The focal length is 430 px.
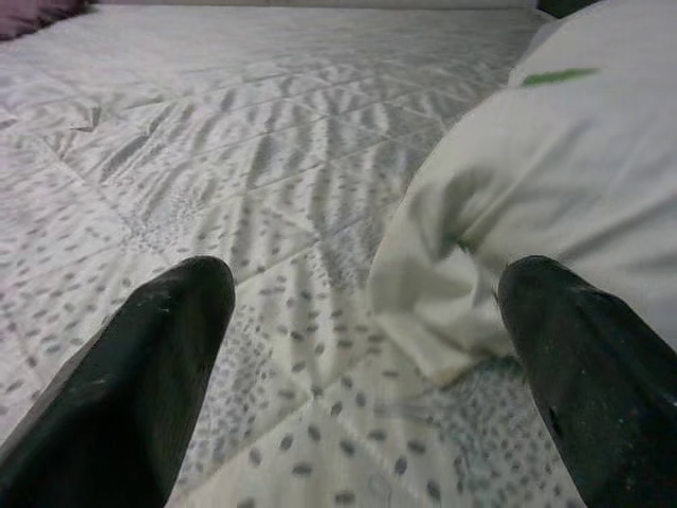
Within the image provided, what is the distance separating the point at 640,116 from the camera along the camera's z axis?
0.192 m

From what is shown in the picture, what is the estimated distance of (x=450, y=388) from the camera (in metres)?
0.233

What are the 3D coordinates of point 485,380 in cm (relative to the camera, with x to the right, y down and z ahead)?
(7.9, 7.0, 23.8)

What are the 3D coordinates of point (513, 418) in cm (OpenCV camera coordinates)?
(8.8, 8.4, 22.0)

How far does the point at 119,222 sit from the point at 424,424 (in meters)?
0.287

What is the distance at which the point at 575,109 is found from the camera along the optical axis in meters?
0.208

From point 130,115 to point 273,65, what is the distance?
278 mm

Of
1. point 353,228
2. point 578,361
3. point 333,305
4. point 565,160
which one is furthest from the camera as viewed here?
point 353,228

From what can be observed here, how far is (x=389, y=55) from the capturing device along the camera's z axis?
2.585 ft

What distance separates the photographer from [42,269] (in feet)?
1.007

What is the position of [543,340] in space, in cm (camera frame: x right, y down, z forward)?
(3.9, 1.6, 8.3)

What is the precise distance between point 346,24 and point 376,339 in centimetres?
94.1

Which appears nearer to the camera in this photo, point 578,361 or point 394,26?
point 578,361

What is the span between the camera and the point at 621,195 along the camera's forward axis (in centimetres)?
18.3

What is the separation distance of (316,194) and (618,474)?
347 millimetres

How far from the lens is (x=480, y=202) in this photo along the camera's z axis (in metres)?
0.218

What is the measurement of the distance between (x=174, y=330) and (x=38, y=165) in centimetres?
47.2

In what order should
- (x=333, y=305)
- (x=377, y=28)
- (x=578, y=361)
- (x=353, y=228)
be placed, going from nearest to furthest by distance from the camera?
1. (x=578, y=361)
2. (x=333, y=305)
3. (x=353, y=228)
4. (x=377, y=28)

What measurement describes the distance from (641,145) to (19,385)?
32.9cm

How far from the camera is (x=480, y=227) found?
8.72 inches

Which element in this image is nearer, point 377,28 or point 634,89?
point 634,89

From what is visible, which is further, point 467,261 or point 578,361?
point 467,261

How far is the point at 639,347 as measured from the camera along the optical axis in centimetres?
6.4
